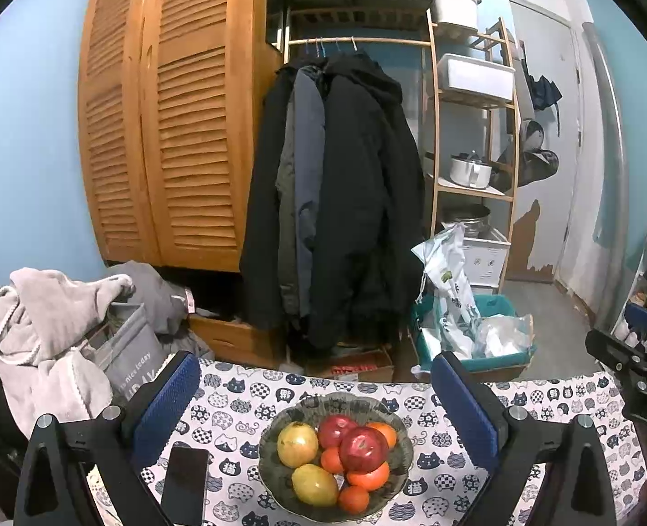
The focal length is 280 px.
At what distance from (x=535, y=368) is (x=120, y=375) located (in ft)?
4.936

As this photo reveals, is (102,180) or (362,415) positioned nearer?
(362,415)

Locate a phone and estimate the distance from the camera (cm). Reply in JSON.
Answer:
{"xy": [186, 484], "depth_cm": 30.6}

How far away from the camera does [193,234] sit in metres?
0.794

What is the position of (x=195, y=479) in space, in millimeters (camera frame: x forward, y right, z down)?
(319, -206, 354)

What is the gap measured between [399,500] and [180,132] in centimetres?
97.2

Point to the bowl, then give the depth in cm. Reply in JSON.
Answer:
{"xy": [399, 460], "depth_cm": 36.1}

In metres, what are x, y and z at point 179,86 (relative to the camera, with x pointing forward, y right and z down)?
(0.597, -0.397, -0.501)

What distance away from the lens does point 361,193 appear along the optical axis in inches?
24.00

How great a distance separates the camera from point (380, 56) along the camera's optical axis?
868mm

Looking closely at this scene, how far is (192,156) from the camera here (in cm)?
68.6

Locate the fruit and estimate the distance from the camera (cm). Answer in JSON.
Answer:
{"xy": [334, 460], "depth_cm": 33.7}

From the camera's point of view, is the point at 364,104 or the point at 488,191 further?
the point at 488,191

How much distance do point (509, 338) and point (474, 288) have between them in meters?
0.254

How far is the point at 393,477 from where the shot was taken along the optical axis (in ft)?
1.089

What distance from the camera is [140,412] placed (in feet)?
0.211

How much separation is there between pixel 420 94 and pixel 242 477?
50.58 inches

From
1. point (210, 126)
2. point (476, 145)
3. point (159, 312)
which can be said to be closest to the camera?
point (210, 126)

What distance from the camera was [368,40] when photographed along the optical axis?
0.678 meters

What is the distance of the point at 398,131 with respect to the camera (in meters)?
0.831
